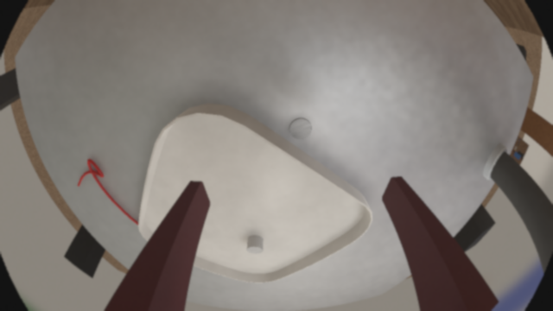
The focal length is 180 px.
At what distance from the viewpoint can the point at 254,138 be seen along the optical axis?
0.164m

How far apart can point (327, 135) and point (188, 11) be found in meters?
0.166

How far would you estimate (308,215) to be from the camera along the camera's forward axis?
22.6 centimetres

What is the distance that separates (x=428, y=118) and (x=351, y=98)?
0.356 feet

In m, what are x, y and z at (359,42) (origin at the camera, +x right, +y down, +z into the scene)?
(0.068, -0.093, 0.120)

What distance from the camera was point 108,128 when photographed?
15.3 centimetres

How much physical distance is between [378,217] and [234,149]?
0.237 metres

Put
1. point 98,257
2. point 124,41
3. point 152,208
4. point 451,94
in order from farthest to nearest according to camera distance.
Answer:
point 98,257 > point 152,208 > point 451,94 > point 124,41

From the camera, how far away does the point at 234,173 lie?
186mm

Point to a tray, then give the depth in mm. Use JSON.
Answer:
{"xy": [251, 195], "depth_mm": 204}

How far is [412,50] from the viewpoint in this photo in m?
0.117

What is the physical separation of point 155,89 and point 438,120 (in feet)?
1.019

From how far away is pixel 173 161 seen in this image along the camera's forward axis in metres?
0.177

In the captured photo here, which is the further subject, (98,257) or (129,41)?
(98,257)

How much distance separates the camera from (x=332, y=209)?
0.727 feet

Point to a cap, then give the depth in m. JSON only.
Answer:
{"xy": [255, 244], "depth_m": 0.236}

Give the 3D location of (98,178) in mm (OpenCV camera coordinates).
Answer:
(-296, 38, 196)

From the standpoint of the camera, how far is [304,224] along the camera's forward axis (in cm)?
23.7

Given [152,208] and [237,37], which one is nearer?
[237,37]

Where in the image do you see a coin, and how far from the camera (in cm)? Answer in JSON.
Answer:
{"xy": [300, 128], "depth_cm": 16.1}
